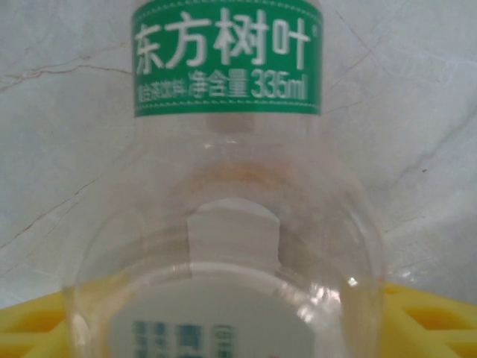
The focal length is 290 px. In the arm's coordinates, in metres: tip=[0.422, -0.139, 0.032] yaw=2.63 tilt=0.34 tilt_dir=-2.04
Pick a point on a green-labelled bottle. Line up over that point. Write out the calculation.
Green-labelled bottle: pixel (223, 224)
Where the gripper would land: (236, 274)
Offset right in the image ≈ -0.005 m
Offset up in the image ≈ 0.020 m
Image right, in the arm's axes = (cos(yaw), sin(yaw)) = (cos(2.63), sin(2.63)) = (-0.872, 0.490)
Image up, in the arm's axes = (-sin(yaw), cos(yaw)) = (-0.490, -0.872)
Move = offset right × image right + offset up × image up = -0.005 × (-0.872, 0.490) + 0.020 × (-0.490, -0.872) = (-0.005, -0.020) m
Goal = tip + move = (0.422, -0.139) + (-0.005, -0.020) = (0.417, -0.159) m
Distance to move = √((-0.005)² + (-0.020)²) = 0.021 m
Lined up before the move (within 0.02 m)? 0.021 ≥ 0.02, so no
